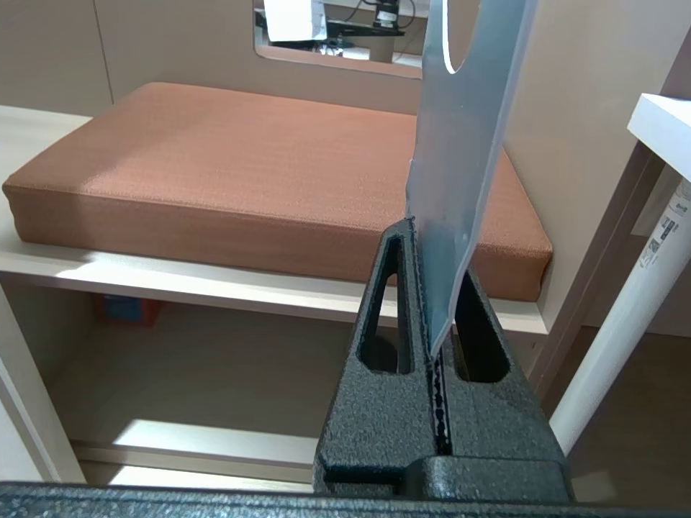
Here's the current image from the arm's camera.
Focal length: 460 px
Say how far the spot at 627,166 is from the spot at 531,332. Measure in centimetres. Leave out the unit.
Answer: 23.5
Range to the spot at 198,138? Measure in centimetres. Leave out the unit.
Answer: 71.4
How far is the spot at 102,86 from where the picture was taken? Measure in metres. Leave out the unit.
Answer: 0.951
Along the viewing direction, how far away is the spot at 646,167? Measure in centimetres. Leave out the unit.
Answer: 44.0
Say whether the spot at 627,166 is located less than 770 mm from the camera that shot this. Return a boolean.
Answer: True
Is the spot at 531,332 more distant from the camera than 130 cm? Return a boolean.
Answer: False
